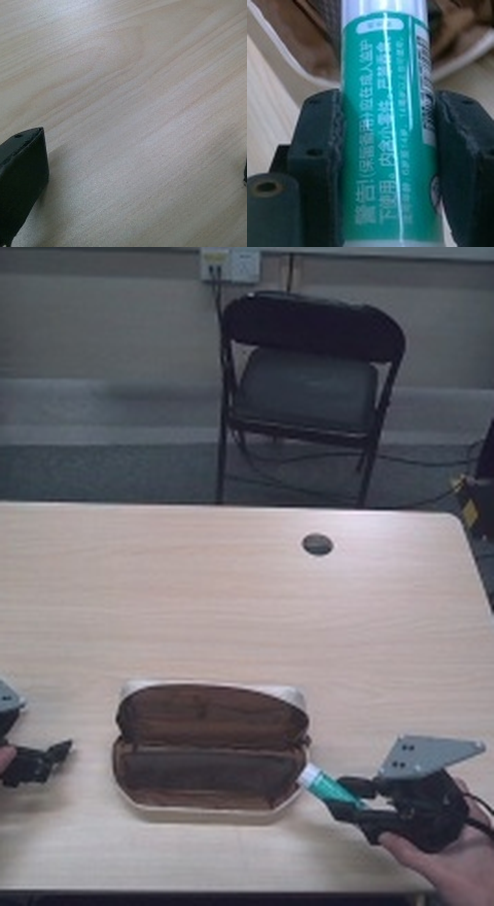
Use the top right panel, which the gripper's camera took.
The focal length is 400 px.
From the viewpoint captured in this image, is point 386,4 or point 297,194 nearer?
point 297,194

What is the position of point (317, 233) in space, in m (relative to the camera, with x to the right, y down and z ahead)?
(-0.010, 0.021, 0.079)

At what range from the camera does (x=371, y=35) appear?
0.105m

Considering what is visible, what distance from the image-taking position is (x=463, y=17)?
16.1cm

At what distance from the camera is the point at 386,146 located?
91mm

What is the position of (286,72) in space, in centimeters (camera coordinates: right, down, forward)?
(-4.3, -2.6, 20.5)

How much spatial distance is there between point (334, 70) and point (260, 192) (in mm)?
122

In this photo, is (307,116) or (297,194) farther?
(307,116)

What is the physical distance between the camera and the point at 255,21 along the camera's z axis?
0.733 ft

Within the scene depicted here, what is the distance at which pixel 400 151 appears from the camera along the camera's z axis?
0.296 feet

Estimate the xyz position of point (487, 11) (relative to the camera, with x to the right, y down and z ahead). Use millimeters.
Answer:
(48, -46, 165)

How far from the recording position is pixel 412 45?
0.344 feet

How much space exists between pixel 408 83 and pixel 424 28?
0.027 metres

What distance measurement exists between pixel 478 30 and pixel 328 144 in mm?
108

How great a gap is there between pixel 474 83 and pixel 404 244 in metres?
0.125

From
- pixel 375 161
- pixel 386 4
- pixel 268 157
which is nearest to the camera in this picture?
pixel 375 161

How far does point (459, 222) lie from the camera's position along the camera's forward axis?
0.275ft

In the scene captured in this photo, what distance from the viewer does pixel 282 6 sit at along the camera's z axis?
0.215 metres

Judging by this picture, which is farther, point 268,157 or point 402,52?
point 268,157

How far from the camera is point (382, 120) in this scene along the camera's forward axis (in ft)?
0.304

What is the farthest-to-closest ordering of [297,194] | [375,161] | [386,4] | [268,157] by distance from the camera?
[268,157] > [386,4] > [375,161] > [297,194]

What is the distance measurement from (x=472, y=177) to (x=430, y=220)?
0.056 feet

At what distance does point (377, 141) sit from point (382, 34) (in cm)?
3.0
